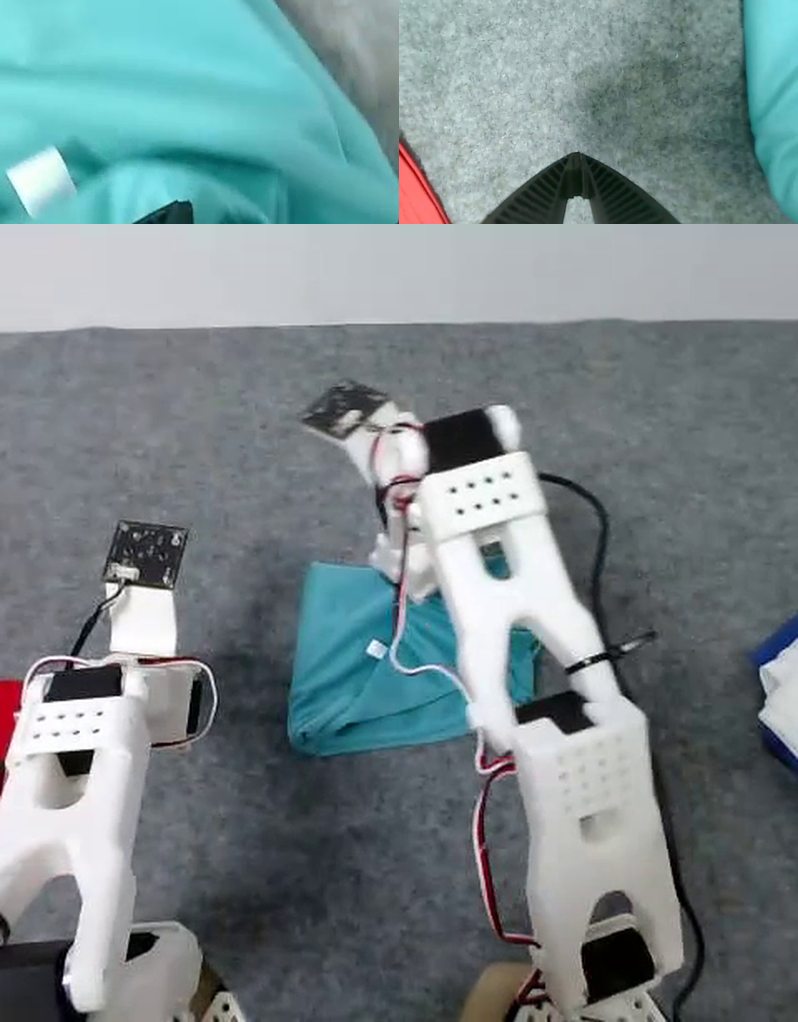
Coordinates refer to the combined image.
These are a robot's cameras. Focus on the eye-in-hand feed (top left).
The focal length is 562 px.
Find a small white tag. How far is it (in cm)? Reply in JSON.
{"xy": [40, 182], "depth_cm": 15.9}
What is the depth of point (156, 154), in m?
0.157
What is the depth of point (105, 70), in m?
0.151
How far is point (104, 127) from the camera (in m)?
0.155
